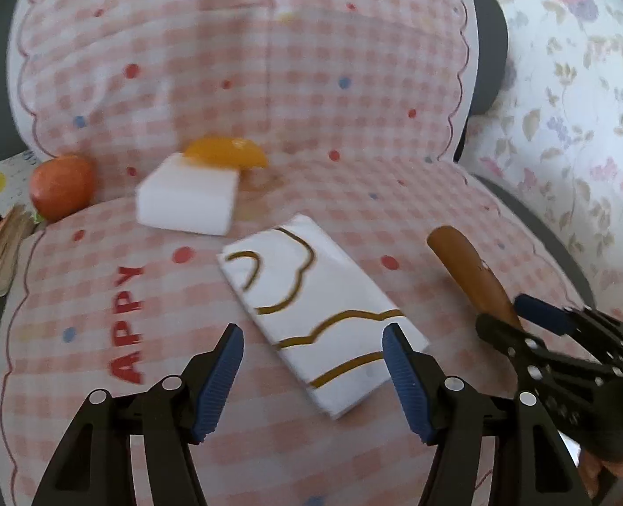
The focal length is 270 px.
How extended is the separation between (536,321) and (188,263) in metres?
0.25

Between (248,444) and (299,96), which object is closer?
(248,444)

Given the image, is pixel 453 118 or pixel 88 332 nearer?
pixel 88 332

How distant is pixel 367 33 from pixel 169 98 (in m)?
0.21

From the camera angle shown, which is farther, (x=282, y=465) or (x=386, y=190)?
(x=386, y=190)

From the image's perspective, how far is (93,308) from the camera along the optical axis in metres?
0.13

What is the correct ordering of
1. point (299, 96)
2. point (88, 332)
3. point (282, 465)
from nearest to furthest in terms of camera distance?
point (282, 465)
point (88, 332)
point (299, 96)

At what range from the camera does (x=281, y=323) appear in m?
0.14

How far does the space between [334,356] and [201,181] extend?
149 millimetres

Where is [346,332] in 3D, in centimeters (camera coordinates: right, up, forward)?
(1.9, -4.2, 13.9)

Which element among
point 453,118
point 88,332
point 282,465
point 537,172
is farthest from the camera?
point 537,172

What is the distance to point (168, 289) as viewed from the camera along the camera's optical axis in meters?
0.15

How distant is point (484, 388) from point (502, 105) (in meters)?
0.62

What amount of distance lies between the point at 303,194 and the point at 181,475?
0.733ft

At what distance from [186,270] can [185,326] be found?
4.0 cm

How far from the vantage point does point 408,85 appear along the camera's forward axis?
0.28 meters

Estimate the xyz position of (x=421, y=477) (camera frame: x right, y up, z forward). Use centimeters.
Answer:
(5.8, -11.7, 9.7)

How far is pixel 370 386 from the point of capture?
0.12 m

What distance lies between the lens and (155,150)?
23.1 centimetres

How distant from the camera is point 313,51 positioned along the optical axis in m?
0.22

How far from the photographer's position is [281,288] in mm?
152

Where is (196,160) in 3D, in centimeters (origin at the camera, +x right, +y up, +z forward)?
(-9.6, 7.8, 20.4)

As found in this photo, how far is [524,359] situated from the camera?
10.2 cm
